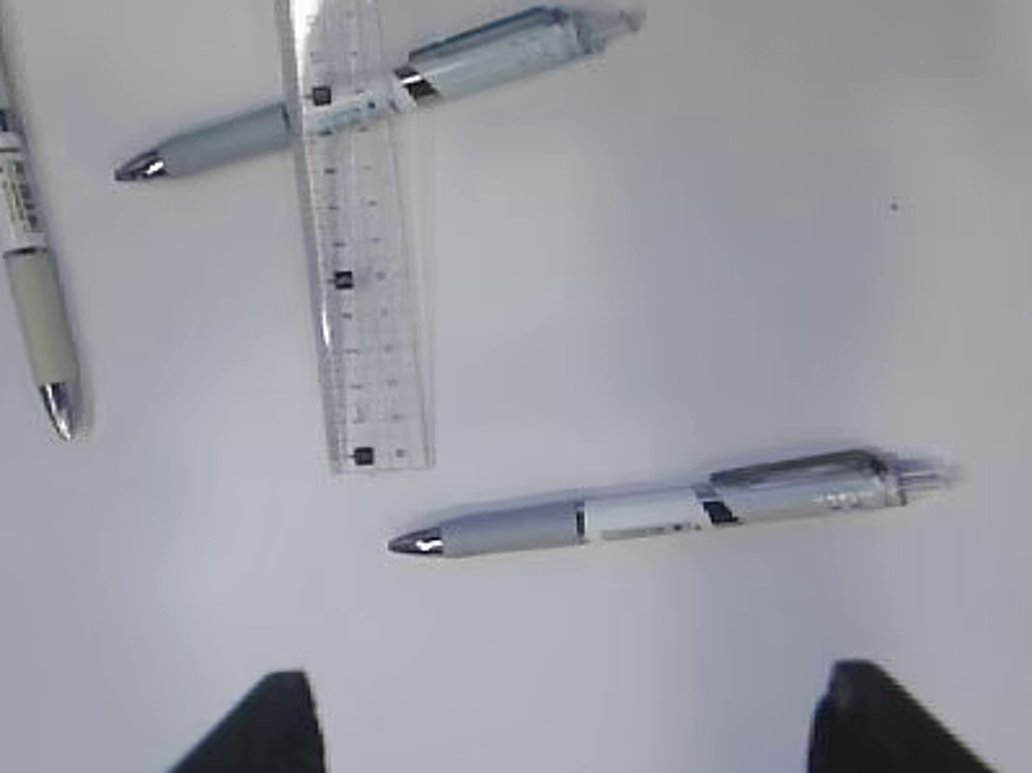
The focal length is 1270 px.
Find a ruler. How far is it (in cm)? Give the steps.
Location: (376, 409)
Endpoints: (302, 180), (397, 169)
Size in pixels = √((397 − 302)² + (180 − 169)²) = 96 px
Physical size ≈ 2.8 cm
Distance from the camera = focal length × physical size / size in pixels = 1270 × 2.8 / 96 = 37.0 cm
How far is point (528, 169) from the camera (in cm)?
34.7
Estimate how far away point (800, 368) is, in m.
0.337
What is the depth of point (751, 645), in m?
0.342
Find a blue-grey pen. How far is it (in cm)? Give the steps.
Location: (860, 479)
Endpoints: (403, 536), (944, 469)
Size in pixels = √((944 − 403)² + (536 − 469)²) = 545 px
Physical size ≈ 14.6 cm
Distance from the camera = focal length × physical size / size in pixels = 1270 × 14.6 / 545 = 34.0 cm
